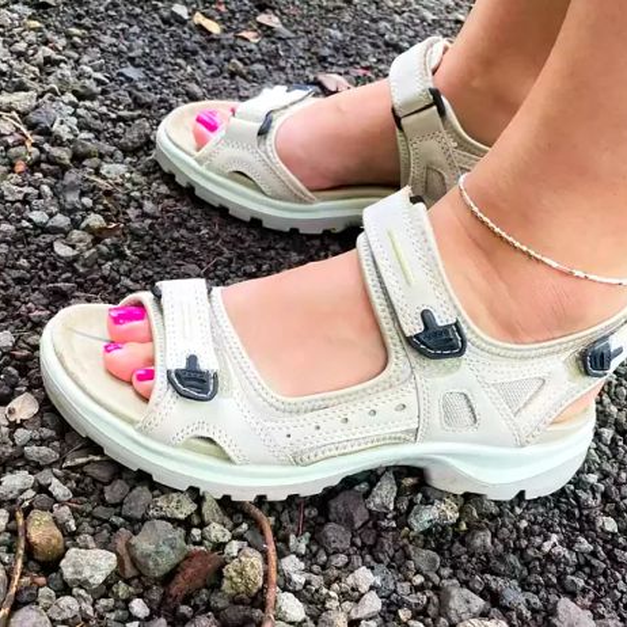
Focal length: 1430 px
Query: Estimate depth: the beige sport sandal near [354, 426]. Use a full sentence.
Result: From the lens, the beige sport sandal near [354, 426] is about 65.3 centimeters away.
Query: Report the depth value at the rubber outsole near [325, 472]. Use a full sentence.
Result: The distance between the camera and the rubber outsole near [325, 472] comes out to 66.4 centimeters.
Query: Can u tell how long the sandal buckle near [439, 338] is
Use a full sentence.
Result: Along its longest axis, the sandal buckle near [439, 338] measures 2.5 centimeters.
